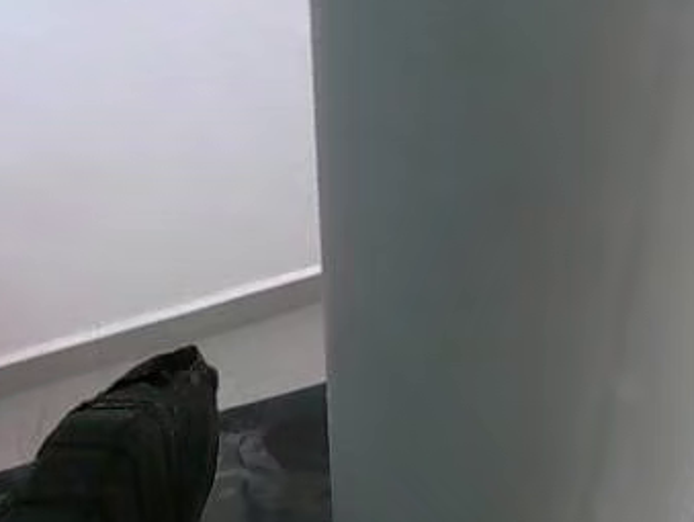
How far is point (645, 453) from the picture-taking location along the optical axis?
0.065 meters

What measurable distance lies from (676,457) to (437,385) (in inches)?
0.85

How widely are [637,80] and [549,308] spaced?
0.67 inches

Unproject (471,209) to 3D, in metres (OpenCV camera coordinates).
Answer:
(0.009, -0.004, 0.059)

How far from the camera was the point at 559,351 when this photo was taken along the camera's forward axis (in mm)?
60

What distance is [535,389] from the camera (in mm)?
62

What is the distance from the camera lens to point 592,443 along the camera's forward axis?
0.063 m

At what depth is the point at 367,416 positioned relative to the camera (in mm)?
71

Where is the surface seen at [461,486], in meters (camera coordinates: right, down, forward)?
(0.010, 0.019, 0.069)

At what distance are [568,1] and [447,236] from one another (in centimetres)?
1.8

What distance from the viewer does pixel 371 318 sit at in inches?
2.65

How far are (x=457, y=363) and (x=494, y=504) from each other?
14 millimetres

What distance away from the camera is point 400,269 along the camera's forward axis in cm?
6.4

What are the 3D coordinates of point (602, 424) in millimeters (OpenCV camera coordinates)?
(20, 13, 62)

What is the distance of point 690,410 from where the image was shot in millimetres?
66

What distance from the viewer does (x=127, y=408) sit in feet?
0.282
